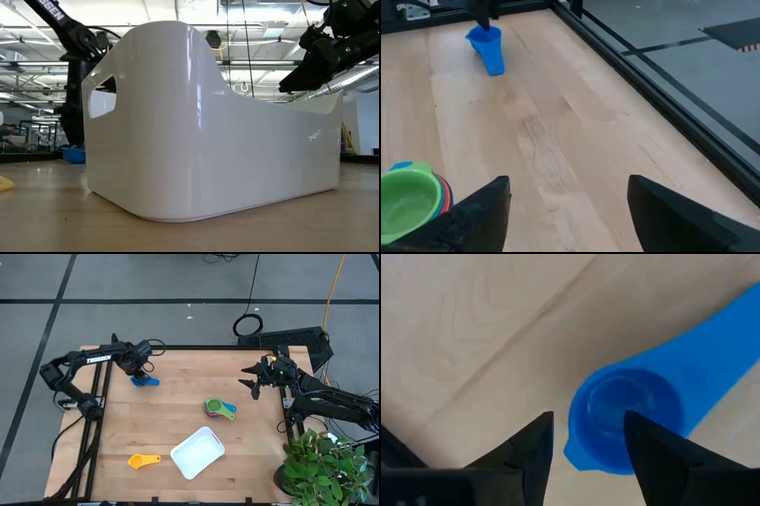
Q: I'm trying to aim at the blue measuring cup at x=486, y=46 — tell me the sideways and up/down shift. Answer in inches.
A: left by 4.2 inches, up by 1.3 inches
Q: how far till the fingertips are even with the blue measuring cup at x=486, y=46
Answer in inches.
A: 16.5 inches
